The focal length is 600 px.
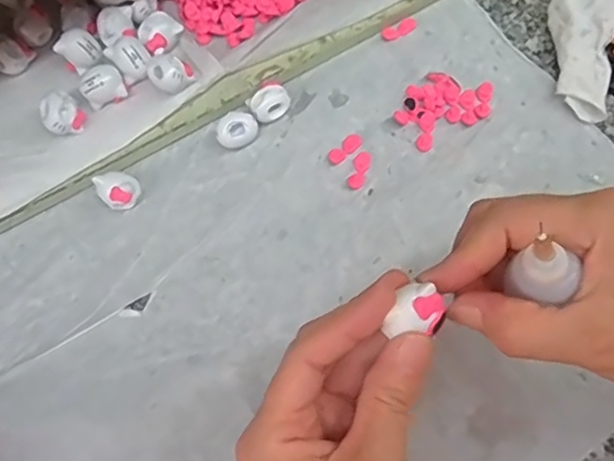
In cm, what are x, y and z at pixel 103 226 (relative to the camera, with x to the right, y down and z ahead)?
(-12.4, -0.3, 37.2)

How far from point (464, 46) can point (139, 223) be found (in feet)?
0.789

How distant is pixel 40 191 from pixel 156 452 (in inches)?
6.55

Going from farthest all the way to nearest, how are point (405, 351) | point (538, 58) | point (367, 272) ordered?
point (538, 58), point (367, 272), point (405, 351)

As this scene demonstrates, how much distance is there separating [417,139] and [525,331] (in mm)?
190

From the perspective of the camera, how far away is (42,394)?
1.103 feet

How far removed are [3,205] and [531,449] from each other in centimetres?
32.8

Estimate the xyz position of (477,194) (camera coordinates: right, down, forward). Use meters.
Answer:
(0.104, -0.022, 0.363)

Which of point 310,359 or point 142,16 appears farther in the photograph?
point 142,16

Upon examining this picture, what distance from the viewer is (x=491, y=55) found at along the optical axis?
1.290 ft

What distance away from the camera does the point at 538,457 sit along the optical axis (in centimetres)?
31.3

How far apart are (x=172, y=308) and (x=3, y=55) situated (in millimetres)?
186

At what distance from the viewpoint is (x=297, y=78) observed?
39.6 centimetres

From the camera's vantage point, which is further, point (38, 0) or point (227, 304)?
point (38, 0)

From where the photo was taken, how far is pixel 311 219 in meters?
0.361

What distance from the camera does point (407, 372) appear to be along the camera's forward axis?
0.220 m

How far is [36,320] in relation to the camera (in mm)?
357

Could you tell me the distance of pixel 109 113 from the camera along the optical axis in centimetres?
37.3

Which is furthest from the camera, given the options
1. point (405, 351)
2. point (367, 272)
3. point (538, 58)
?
point (538, 58)

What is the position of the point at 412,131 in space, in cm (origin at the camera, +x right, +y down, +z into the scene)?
(6.7, -6.3, 37.8)

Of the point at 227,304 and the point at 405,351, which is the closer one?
the point at 405,351

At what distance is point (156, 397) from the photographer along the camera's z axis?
33.3 centimetres

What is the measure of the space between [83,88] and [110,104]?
18mm
